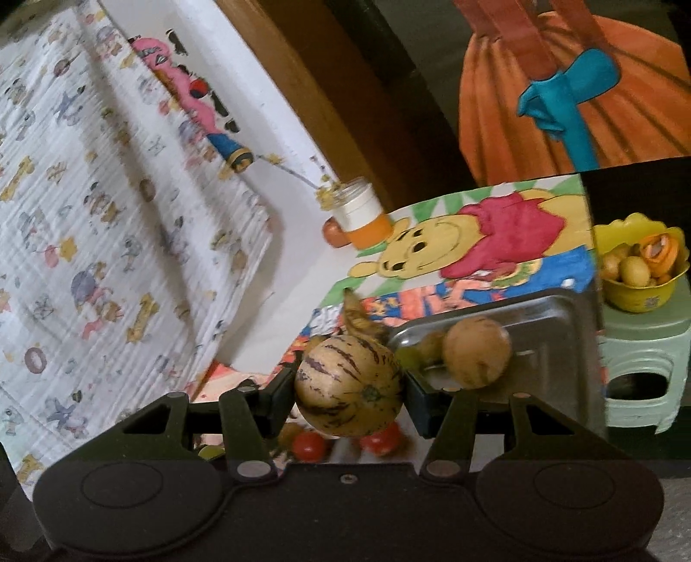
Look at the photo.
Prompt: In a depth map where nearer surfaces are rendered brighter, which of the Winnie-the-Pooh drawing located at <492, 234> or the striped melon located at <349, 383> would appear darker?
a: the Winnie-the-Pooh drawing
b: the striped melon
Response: a

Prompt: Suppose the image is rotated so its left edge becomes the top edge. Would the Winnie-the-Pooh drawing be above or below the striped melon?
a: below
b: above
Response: a

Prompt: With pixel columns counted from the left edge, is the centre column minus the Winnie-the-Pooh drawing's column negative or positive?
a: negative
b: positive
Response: a

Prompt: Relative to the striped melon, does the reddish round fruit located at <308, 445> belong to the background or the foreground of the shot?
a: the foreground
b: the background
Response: b

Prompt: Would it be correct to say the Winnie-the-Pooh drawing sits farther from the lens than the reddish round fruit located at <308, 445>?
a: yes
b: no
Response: a

